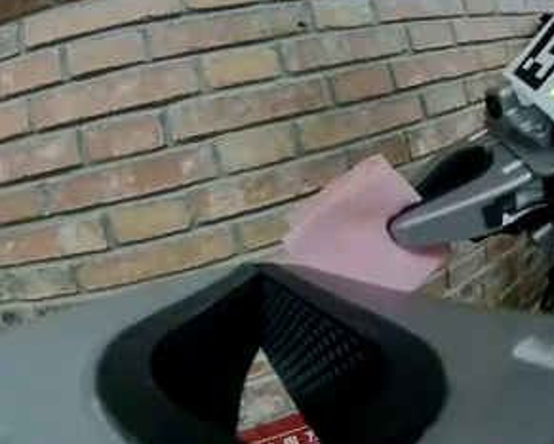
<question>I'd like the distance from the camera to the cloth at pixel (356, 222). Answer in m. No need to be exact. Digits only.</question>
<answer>0.21</answer>
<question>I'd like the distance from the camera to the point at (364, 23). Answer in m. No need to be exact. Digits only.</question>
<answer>0.38</answer>
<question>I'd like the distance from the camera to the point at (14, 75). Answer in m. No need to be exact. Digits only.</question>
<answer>0.27</answer>
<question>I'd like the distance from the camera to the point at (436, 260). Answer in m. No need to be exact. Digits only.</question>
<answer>0.22</answer>
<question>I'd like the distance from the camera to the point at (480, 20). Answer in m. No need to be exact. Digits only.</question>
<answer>0.44</answer>
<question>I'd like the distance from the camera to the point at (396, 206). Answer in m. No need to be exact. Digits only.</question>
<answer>0.21</answer>
